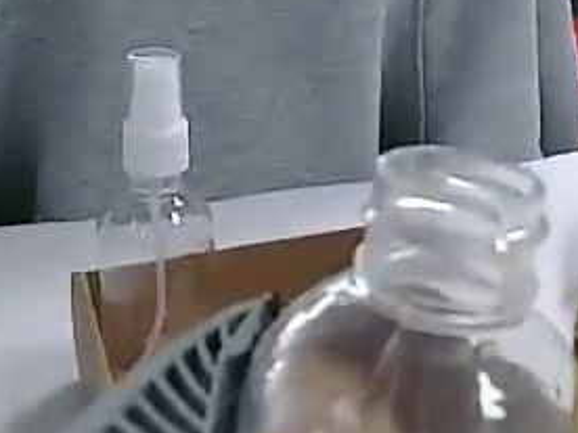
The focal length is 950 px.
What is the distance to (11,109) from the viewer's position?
493 mm

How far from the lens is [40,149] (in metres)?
0.51

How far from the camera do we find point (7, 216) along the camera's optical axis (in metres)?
0.53

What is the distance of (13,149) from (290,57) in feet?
0.50

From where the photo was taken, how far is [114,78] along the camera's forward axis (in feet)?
1.62

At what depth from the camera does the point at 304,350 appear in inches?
4.23

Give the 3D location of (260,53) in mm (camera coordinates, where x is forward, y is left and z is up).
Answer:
(511, 16, 88)

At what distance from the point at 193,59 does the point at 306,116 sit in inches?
2.90

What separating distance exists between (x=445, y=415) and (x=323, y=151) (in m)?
0.45

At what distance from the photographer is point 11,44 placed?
0.47 m

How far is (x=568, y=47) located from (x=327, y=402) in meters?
0.52

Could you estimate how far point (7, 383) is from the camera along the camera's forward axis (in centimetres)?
38.8

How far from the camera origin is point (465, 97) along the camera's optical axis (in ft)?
1.83

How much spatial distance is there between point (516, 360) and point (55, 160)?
435 mm

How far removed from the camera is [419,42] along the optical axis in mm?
548

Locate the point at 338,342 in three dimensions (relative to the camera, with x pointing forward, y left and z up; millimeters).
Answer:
(107, -6, -14)

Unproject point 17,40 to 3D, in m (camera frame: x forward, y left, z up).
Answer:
(0.474, 0.133, 0.087)

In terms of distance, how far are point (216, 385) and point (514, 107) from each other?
18.91 inches
